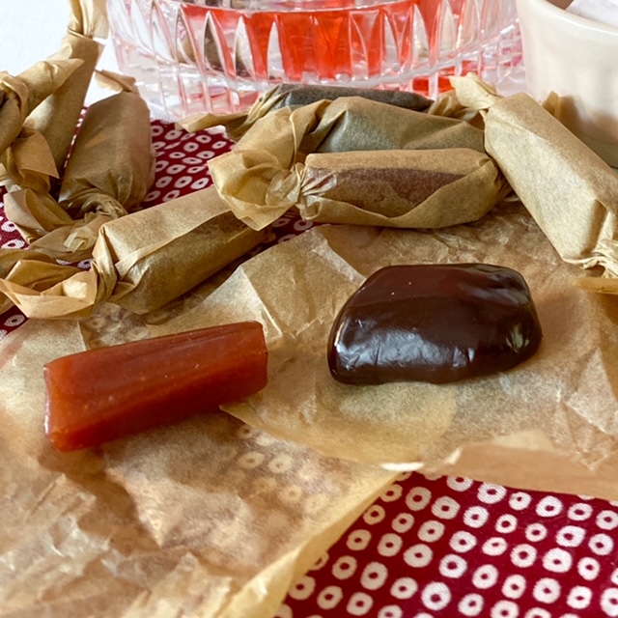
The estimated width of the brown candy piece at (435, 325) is 2.0 centimetres.
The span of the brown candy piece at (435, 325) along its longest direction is 3.7 centimetres.
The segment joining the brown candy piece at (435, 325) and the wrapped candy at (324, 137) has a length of 6.1 centimetres.
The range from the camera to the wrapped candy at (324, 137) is 27.3 centimetres.
